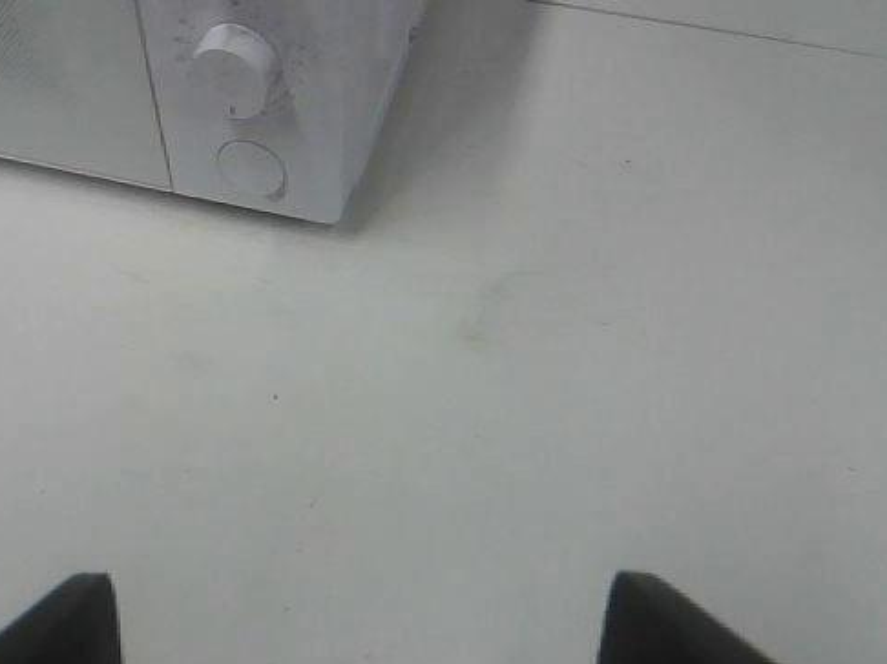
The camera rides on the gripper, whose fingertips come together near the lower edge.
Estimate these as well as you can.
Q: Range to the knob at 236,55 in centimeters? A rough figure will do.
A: 38 centimeters.
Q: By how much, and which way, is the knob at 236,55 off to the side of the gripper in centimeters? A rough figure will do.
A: Estimate: 4 centimeters to the left.
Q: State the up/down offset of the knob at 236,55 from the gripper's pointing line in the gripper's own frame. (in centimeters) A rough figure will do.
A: Jog 7 centimeters up.
